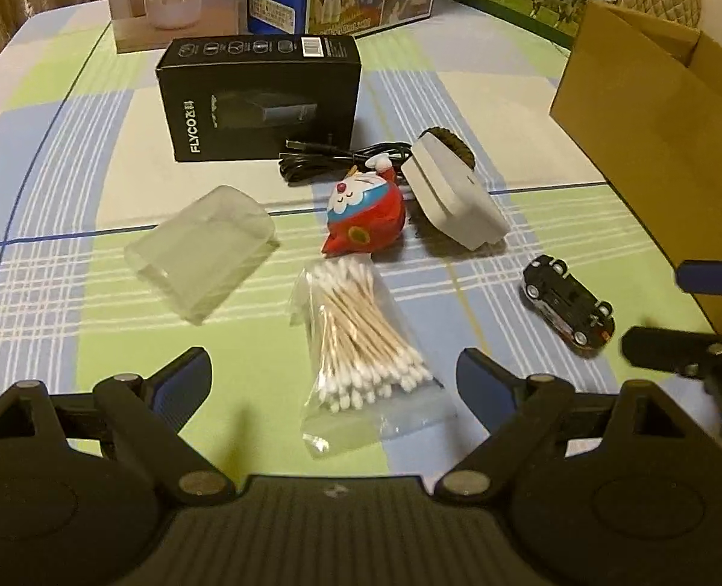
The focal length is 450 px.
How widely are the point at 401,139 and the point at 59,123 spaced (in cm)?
29.2

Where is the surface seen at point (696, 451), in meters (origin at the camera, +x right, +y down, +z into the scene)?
(0.061, 0.030, 0.061)

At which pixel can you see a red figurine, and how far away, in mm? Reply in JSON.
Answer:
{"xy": [363, 220], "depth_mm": 237}

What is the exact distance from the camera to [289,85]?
0.833 ft

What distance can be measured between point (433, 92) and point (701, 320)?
0.304 m

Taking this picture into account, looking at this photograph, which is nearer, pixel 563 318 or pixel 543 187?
pixel 563 318

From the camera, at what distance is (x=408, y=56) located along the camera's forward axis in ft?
1.365

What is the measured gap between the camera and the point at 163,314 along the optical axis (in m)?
0.226

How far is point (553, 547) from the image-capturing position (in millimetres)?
48

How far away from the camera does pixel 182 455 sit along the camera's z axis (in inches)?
2.69

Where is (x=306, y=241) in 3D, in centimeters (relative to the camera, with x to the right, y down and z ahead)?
(-3.3, -3.0, 26.6)

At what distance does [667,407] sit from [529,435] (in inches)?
1.35

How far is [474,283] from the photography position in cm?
26.4

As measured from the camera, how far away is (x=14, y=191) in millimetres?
255

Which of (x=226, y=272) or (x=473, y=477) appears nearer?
(x=473, y=477)

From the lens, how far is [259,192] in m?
0.283

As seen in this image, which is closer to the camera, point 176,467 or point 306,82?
point 176,467

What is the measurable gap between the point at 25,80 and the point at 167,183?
0.265 meters
